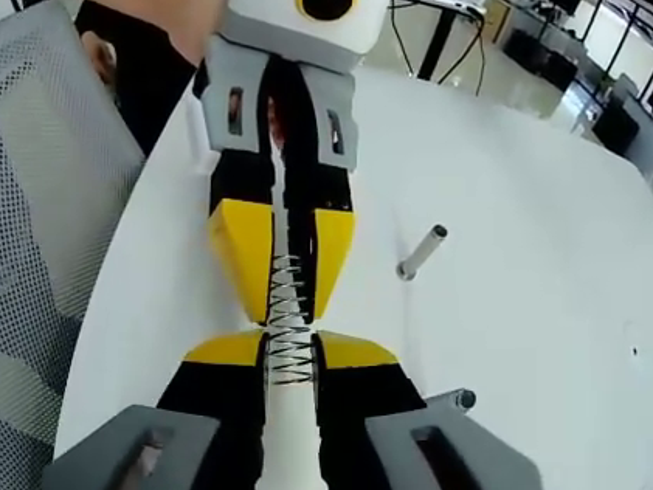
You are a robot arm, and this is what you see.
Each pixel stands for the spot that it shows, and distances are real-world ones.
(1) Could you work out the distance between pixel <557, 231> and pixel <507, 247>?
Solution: 13.7 cm
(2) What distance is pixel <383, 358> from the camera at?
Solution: 9.2 cm
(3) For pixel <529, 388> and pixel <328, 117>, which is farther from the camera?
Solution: pixel <529, 388>
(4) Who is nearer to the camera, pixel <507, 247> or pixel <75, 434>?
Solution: pixel <75, 434>
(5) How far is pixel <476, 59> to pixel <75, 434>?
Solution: 405.8 cm
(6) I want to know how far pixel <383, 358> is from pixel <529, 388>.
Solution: 23.6 cm
